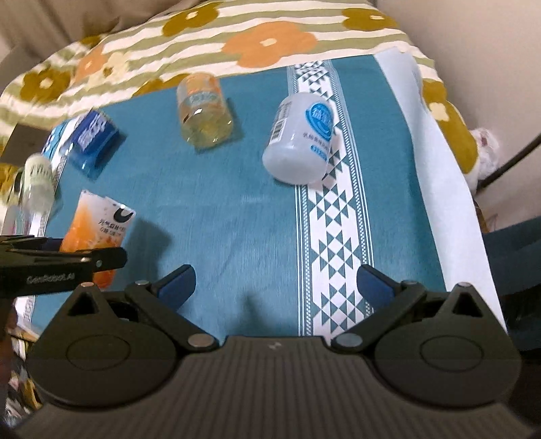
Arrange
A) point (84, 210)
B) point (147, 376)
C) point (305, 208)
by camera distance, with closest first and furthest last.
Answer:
point (147, 376) < point (84, 210) < point (305, 208)

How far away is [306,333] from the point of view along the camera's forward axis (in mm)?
197

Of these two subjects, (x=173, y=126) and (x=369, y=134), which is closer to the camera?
(x=369, y=134)

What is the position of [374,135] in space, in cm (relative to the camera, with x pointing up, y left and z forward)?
(8.5, -11.5, 26.5)

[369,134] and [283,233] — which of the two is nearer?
[283,233]

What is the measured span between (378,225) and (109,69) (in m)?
1.136

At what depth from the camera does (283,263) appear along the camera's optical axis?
0.736ft

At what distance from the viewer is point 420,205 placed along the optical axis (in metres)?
0.223

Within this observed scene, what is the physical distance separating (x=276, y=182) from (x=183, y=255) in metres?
0.120

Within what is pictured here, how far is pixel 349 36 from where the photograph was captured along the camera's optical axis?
0.613m

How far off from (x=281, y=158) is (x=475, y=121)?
74.0cm

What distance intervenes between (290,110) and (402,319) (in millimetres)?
198

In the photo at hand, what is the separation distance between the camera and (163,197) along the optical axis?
268 mm

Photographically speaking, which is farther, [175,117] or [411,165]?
[175,117]

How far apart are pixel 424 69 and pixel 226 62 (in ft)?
1.769

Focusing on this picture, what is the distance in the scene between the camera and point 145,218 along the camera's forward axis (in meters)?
0.260

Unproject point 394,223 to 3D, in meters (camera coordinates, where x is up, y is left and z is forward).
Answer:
(-0.013, -0.117, 0.224)

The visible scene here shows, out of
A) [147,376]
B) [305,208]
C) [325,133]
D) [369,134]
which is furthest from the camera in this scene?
[369,134]

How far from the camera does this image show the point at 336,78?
0.309m

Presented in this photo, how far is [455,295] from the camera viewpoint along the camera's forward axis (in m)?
0.068

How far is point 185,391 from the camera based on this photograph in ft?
0.126

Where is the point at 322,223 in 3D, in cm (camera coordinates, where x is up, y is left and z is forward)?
(-1.3, -4.6, 23.4)

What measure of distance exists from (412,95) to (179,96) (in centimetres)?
27.6
